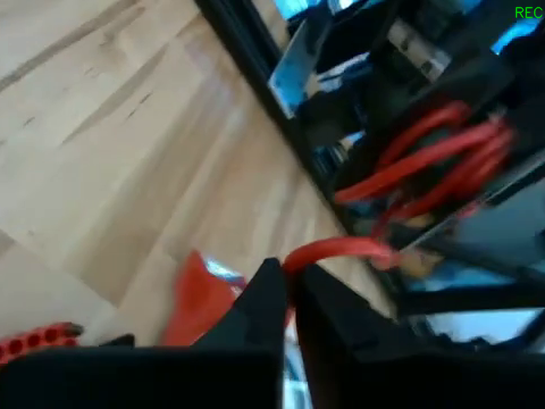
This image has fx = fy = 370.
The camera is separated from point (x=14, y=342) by 0.16 m.
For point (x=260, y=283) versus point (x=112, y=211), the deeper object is point (x=112, y=211).
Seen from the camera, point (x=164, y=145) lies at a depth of 0.28 m.
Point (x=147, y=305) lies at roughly 0.23 m from the camera.
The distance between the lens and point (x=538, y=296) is 0.53 m.
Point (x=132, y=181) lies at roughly 0.24 m from the camera.
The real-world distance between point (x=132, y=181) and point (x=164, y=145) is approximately 0.05 m.
